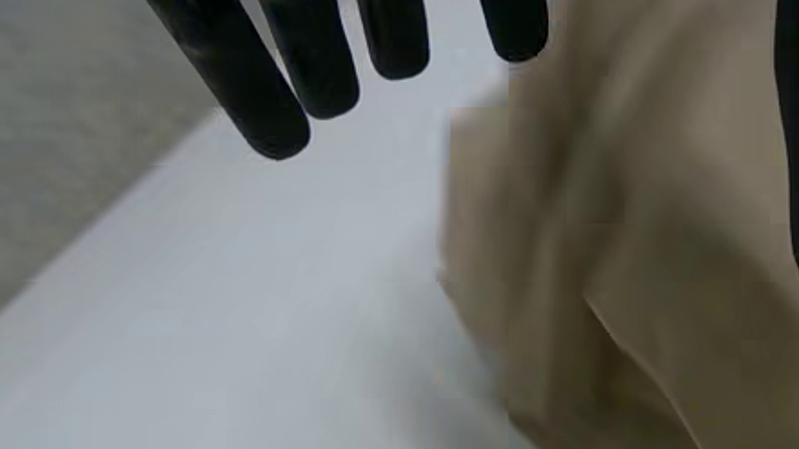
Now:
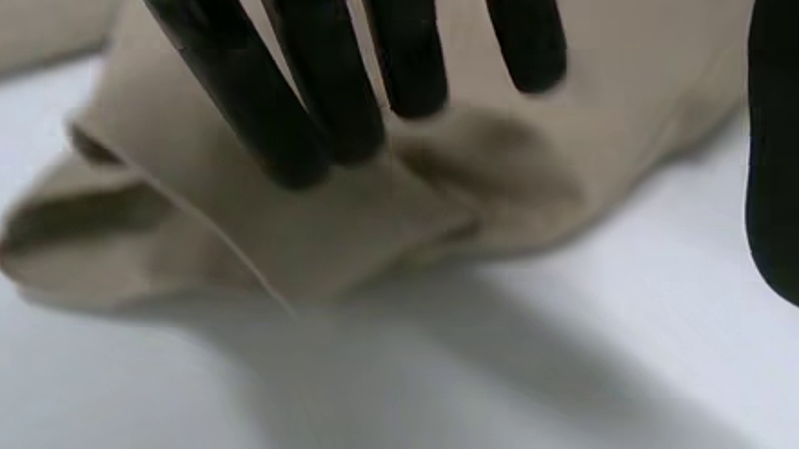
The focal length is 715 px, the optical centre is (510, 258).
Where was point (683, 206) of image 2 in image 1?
out of view
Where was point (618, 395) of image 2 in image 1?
out of view
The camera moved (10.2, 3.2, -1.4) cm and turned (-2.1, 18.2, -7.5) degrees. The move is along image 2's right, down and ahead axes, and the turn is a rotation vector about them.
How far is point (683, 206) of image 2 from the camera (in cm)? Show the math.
In image 1: out of view, so can't triangulate
Depth ~ 32.4 cm
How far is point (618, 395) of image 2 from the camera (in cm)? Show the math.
In image 1: out of view, so can't triangulate
Depth ~ 27.9 cm
